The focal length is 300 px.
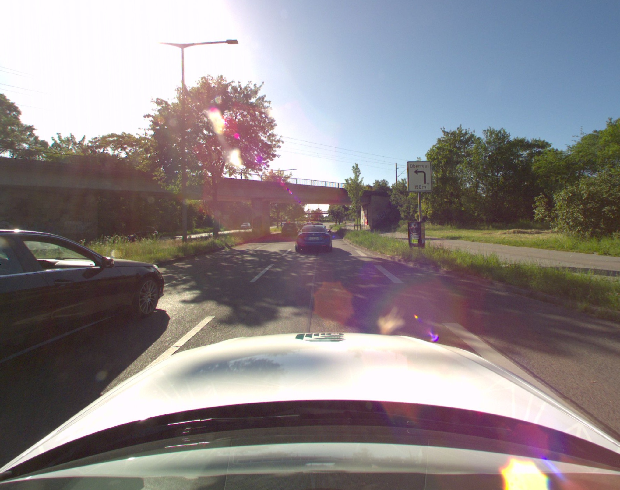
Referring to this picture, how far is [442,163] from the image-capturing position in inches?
1320

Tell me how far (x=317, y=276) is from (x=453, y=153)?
1268 inches

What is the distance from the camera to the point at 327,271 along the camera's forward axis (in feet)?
30.5

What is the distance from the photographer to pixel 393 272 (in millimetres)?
8900

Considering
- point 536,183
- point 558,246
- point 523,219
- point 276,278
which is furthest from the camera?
point 536,183

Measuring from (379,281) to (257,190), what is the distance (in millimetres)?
28689

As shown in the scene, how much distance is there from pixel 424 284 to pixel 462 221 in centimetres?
3037

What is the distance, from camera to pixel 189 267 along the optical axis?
403 inches

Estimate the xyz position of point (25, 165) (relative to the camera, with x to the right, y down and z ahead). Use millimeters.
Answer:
(-20243, -5594, 21112)

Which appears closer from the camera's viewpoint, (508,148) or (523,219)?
(523,219)

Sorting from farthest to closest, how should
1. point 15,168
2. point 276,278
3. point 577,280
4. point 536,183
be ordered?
point 536,183, point 15,168, point 276,278, point 577,280

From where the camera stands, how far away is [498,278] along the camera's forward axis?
7.03 meters

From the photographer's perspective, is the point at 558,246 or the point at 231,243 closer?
the point at 558,246

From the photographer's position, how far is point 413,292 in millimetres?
6554

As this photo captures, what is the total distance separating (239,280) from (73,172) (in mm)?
23782

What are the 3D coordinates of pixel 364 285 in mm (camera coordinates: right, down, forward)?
(1313, 953, 7152)

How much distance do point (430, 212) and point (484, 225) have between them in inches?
225

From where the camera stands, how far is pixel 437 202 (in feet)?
111

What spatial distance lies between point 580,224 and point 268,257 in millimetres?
13426

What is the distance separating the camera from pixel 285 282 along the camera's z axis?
7.73 meters

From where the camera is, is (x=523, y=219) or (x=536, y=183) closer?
(x=523, y=219)

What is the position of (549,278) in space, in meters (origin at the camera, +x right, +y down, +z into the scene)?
(5.08, 0.70, 6.22)

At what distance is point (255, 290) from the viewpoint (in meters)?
6.70
